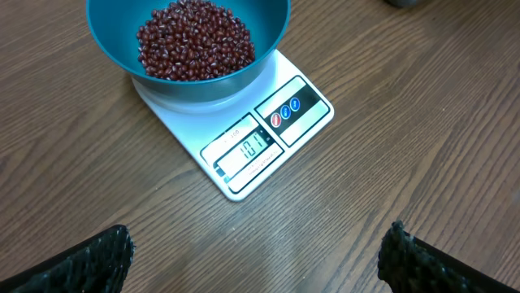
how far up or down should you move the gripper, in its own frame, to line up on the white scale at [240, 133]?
3.4 cm down

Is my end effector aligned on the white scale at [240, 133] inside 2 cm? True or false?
false

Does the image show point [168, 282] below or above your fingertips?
below

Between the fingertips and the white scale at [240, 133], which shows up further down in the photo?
the fingertips

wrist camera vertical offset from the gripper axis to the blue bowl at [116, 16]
7.4 cm up

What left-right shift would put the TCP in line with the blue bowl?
13.3 cm to the left

